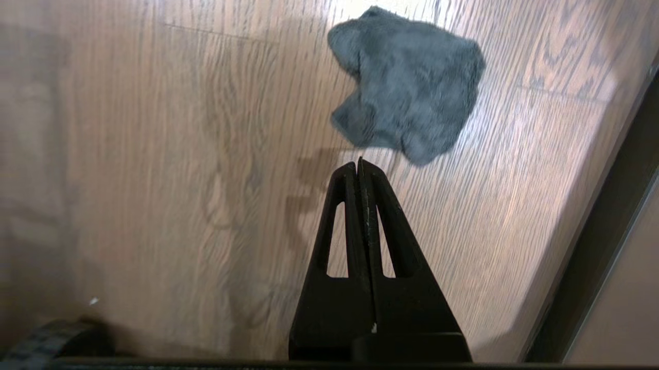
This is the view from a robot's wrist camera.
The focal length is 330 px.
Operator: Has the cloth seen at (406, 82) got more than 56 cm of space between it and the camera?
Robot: Nope.
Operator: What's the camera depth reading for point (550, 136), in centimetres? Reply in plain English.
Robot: It's about 35 cm away.
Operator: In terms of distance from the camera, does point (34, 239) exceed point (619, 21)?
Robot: Yep.
